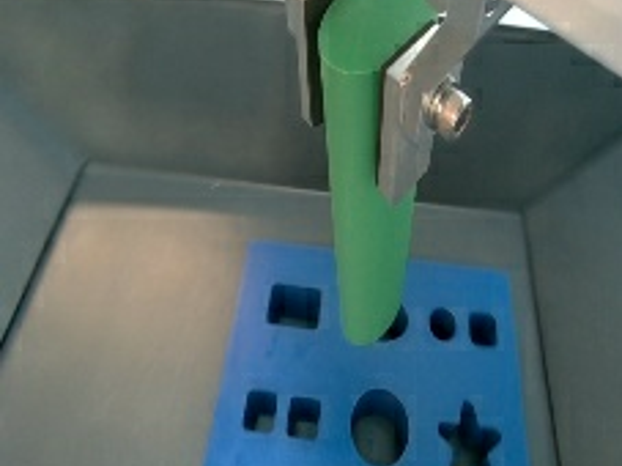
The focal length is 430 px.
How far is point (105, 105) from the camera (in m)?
0.431
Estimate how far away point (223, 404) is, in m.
0.318
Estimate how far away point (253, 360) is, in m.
0.334
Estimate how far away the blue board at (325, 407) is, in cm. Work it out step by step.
Real size ≈ 22.9 cm
Endpoints: (217, 407), (521, 407)
Size in the image = 521 − 217 = 304 px
Distance from the camera = focal length × real size ÷ size in the image = 430 × 22.9 ÷ 304 = 32.4 cm
